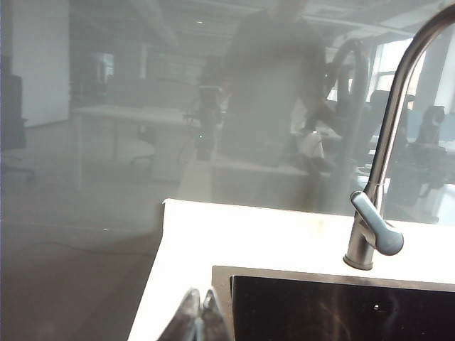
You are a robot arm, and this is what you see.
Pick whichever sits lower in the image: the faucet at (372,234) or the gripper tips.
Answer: the gripper tips
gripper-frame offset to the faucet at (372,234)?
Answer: 0.211 m right, then 0.235 m down, then 0.312 m forward
